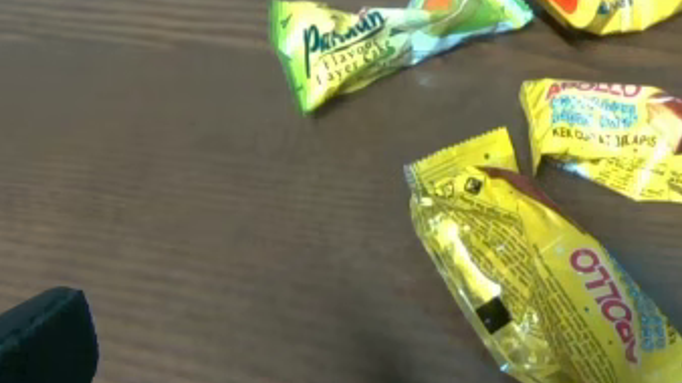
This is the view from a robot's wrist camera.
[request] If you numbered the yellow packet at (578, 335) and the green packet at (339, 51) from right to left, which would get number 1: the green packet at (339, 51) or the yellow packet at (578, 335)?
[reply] the yellow packet
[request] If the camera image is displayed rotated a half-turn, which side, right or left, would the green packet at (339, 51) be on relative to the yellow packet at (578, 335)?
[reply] right
